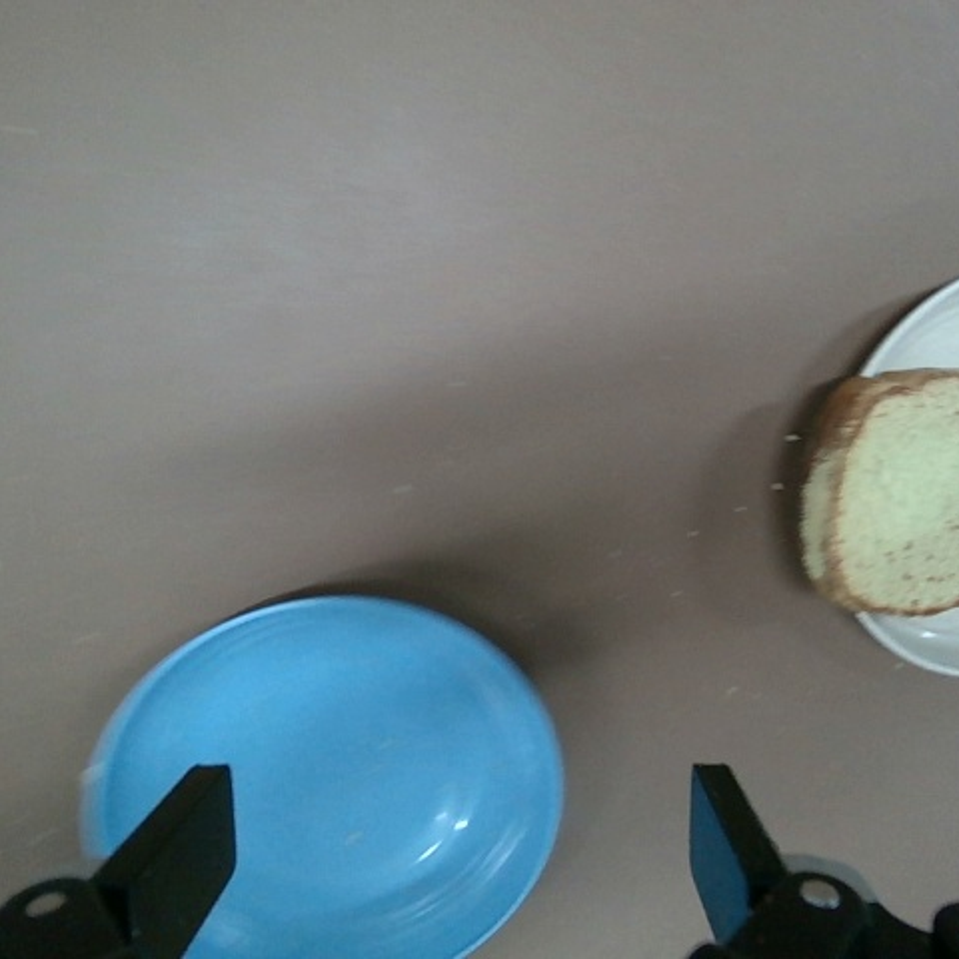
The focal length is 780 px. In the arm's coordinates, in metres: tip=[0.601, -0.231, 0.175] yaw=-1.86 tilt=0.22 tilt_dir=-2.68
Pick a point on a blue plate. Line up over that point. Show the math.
Blue plate: at (384, 740)
Going straight down, the gripper lands at: (427, 530)
Offset right in the picture ≈ -0.025 m
Offset up in the picture ≈ -0.096 m
Picture right, in the arm's axes = (cos(yaw), sin(yaw)) = (cos(-1.86), sin(-1.86)) = (-0.285, -0.958)
Picture up, in the arm's axes = (-sin(yaw), cos(yaw)) = (0.958, -0.285)
Move = offset right × picture right + offset up × picture up = -0.025 × (-0.285, -0.958) + (-0.096) × (0.958, -0.285) = (-0.085, 0.051) m
Target = tip + move = (0.601, -0.231) + (-0.085, 0.051) = (0.516, -0.180) m
Length of the move = √((-0.085)² + 0.051²) = 0.099 m
Lined up to begin with (within 0.02 m)? 0.099 ≥ 0.02, so no
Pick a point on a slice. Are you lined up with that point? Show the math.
Slice: at (928, 504)
Going straight down, the gripper lands at: (427, 530)
Offset right in the picture ≈ 0.217 m
Offset up in the picture ≈ 0.008 m
Picture right, in the arm's axes = (cos(yaw), sin(yaw)) = (cos(-1.86), sin(-1.86)) = (-0.285, -0.958)
Picture up, in the arm's axes = (-sin(yaw), cos(yaw)) = (0.958, -0.285)
Move = offset right × picture right + offset up × picture up = 0.217 × (-0.285, -0.958) + 0.008 × (0.958, -0.285) = (-0.054, -0.210) m
Target = tip + move = (0.601, -0.231) + (-0.054, -0.210) = (0.547, -0.441) m
Length of the move = √((-0.054)² + (-0.210)²) = 0.217 m
Lined up (within 0.02 m)? 0.217 ≥ 0.02, so no
